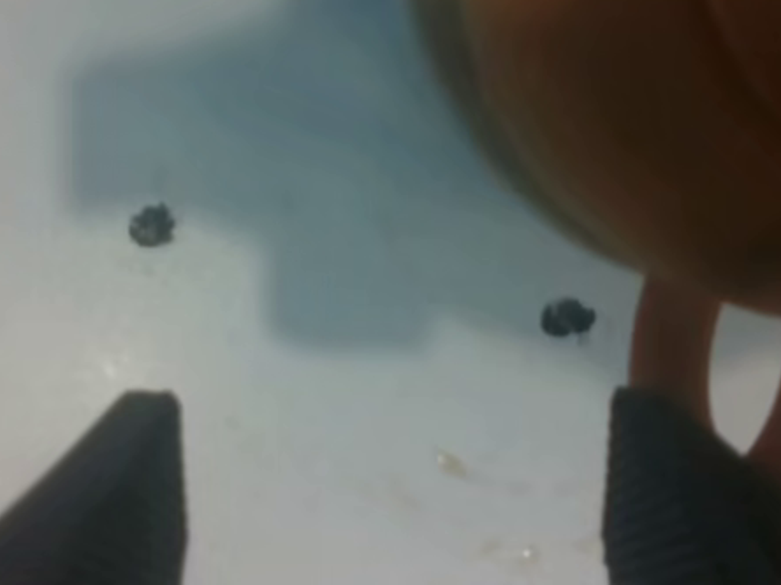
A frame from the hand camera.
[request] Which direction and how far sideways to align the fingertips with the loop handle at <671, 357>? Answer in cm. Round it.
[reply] 4 right
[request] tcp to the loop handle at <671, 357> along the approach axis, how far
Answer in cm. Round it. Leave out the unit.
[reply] 3
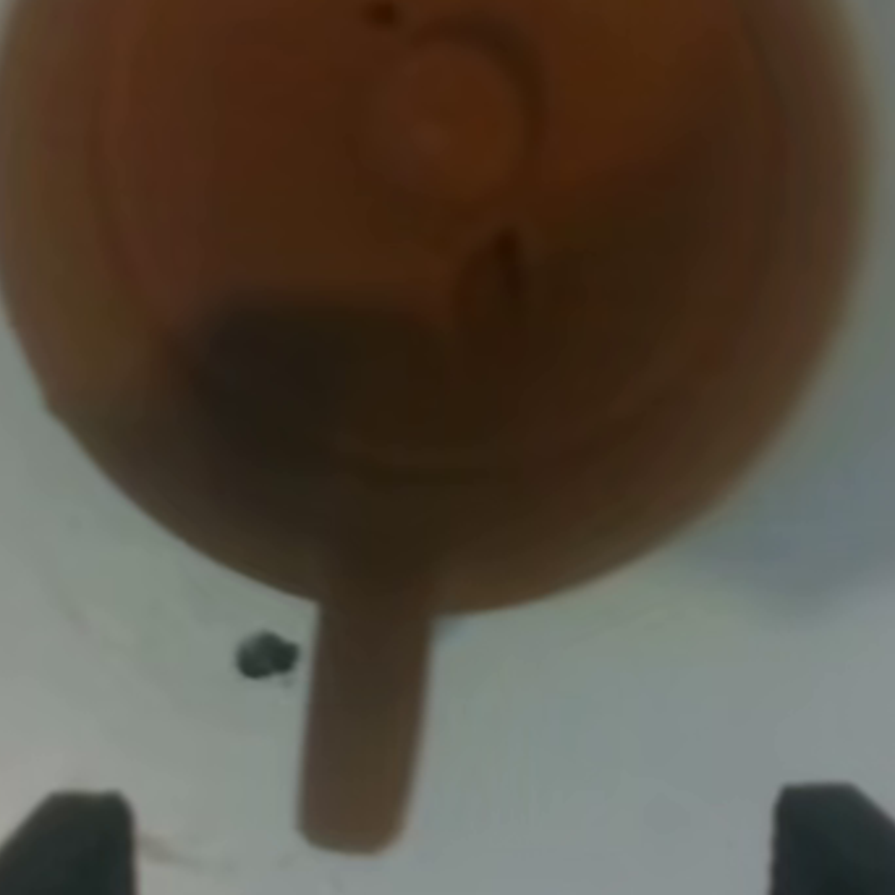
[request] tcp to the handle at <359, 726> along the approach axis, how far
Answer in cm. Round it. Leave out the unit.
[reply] 8
